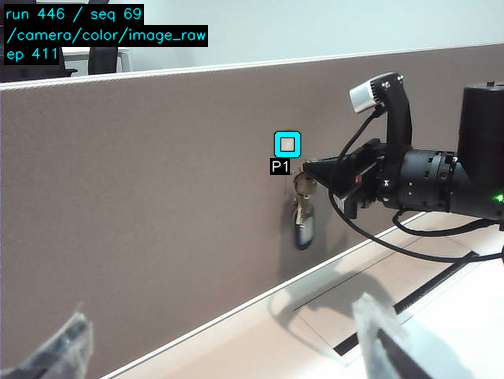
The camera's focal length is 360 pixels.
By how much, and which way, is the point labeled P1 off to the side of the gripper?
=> Right 41 millimetres
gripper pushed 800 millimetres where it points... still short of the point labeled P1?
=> No
